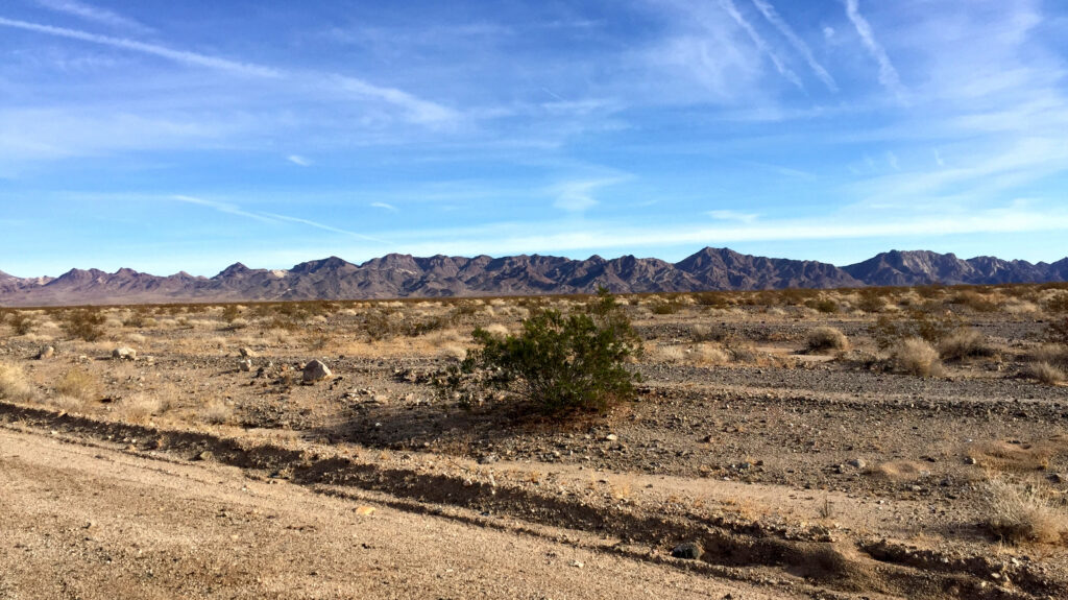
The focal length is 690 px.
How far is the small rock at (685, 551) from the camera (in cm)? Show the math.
Edge pixels: (671, 549), (704, 552)
Real span ~ 30.2 cm
Span in the image = sqrt((704 - 671)**2 + (552 - 549)**2) = 33 px
Distance = focal length * real span / span in the image = 690 * 30.2 / 33 = 631.5 cm
